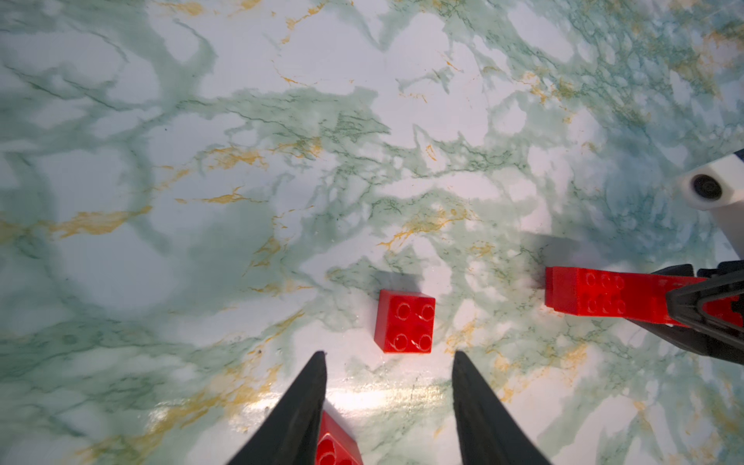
Question: my fingertips and the lego brick at <337, 446>: how far apart?
[a] 5.5 inches
[b] 1.8 inches
[c] 3.2 inches
Answer: c

